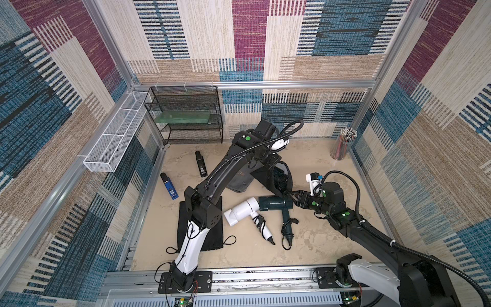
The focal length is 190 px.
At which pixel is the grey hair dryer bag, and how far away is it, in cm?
(239, 182), 102.8 cm
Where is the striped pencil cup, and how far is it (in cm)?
(339, 151), 108.0 cm
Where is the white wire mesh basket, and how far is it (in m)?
(106, 153), 0.720 m
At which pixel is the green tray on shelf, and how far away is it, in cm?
(169, 117), 100.6 cm
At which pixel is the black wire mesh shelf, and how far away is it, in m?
(181, 114), 1.089 m
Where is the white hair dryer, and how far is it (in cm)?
(241, 209), 88.9 cm
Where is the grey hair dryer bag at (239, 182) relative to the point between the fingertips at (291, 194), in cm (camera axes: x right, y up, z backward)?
-23.3, 2.9, -18.4
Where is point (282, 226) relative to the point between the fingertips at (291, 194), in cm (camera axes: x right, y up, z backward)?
-3.5, -14.4, -1.9
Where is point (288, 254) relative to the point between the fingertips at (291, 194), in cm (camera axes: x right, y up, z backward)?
-1.7, -24.6, 3.0
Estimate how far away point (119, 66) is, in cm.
85.7
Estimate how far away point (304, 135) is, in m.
1.265
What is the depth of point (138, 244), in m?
0.858
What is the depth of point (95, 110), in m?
0.733
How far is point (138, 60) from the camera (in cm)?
86.8
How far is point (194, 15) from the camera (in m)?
0.736
